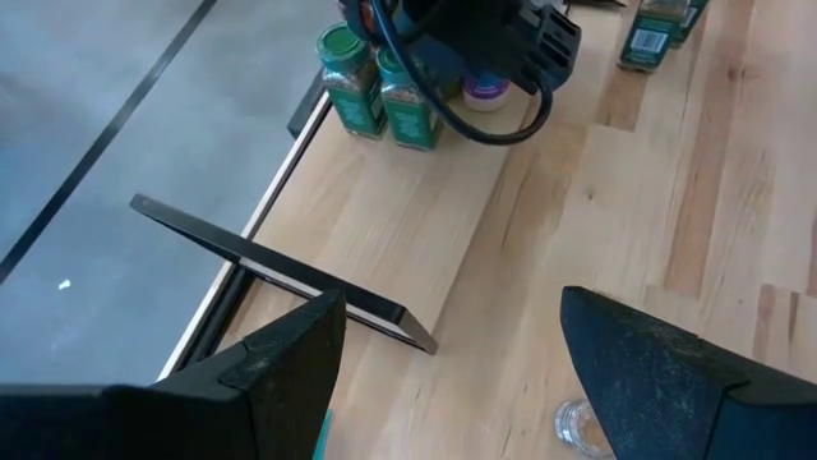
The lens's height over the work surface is 389mm.
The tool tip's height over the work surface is 280mm.
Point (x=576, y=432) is 55mm above the work surface.
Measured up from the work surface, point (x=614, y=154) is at 0mm.
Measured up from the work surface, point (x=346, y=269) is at 45mm.
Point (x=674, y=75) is 0mm above the work surface.
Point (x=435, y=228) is 44mm above the work surface.
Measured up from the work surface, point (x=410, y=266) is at 45mm.
